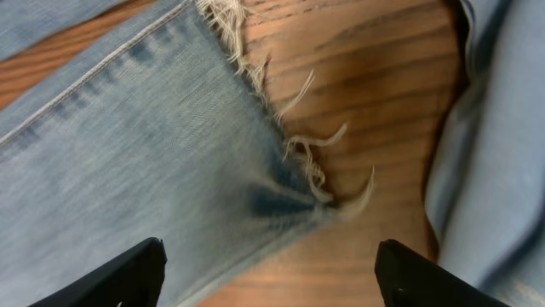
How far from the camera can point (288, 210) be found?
145 mm

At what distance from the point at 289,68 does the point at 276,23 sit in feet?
0.063

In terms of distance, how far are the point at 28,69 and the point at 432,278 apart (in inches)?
7.57

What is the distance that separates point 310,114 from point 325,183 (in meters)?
0.035

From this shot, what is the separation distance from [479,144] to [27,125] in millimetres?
215

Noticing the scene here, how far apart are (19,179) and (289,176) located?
164 mm

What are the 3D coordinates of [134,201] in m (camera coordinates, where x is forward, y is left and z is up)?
(0.158, 0.078, -0.028)

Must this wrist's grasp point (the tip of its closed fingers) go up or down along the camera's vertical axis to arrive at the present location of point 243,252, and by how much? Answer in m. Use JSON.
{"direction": "down", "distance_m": 0.023}

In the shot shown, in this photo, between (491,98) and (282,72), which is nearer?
(491,98)

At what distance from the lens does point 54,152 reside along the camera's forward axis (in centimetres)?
15.5

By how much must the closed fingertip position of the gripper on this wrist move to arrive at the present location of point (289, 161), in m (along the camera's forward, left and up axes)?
(0.040, -0.010, 0.030)

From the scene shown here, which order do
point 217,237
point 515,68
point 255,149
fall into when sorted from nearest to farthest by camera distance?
point 515,68 → point 255,149 → point 217,237

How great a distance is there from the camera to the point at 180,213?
0.512 ft

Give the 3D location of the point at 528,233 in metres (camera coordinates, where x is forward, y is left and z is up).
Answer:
(0.095, -0.089, -0.028)

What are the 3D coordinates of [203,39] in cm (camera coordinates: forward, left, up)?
(12.2, 2.9, 5.0)

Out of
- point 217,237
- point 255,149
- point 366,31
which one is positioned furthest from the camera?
point 217,237

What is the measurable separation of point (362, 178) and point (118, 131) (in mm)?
126

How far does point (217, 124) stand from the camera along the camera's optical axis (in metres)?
0.134

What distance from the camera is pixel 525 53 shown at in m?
0.086

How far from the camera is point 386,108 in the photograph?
12.0cm

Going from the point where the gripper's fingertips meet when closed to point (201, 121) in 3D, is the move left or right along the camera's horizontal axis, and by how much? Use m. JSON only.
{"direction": "left", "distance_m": 0.033}

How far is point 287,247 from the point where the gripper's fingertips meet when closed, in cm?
6.1

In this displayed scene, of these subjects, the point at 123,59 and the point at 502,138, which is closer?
the point at 502,138

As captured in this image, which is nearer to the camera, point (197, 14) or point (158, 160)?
point (197, 14)

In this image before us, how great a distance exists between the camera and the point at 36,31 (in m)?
0.132

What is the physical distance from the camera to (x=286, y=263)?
0.157m

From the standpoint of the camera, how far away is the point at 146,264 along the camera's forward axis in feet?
0.269
